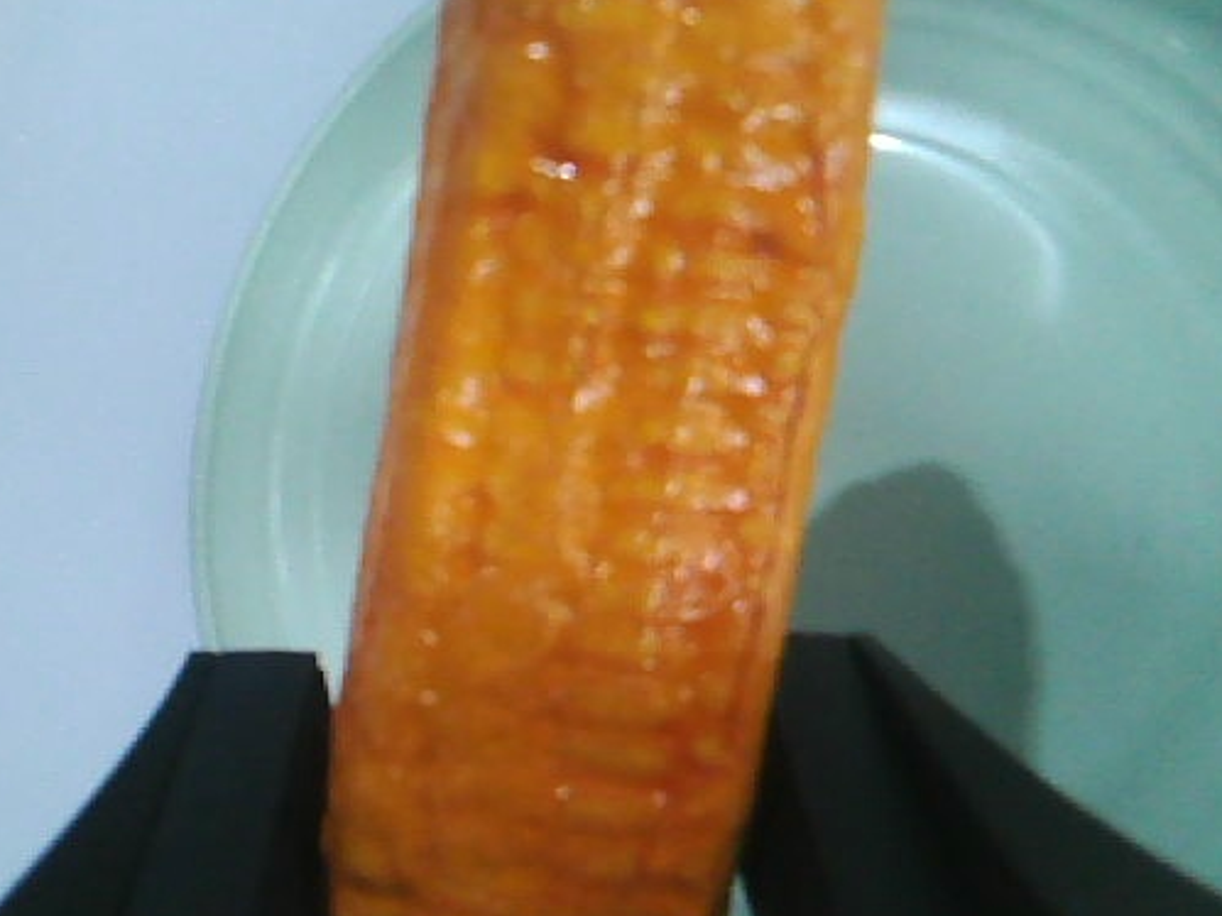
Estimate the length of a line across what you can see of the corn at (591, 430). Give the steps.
Actual span ≈ 3.3 cm
Edge pixels: (393, 400), (814, 465)
Apparent span = √((814 - 393)² + (465 - 400)²) = 426 px
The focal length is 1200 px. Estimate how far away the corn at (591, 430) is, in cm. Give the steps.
Distance from the camera = focal length · actual span / apparent span = 1200 · 3.3 / 426 = 9.3 cm
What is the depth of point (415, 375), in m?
0.094
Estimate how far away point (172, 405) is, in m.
0.259
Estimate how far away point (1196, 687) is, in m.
0.170
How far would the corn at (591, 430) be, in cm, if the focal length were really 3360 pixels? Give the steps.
Distance from the camera = focal length · actual span / apparent span = 3360 · 3.3 / 426 = 26.0 cm
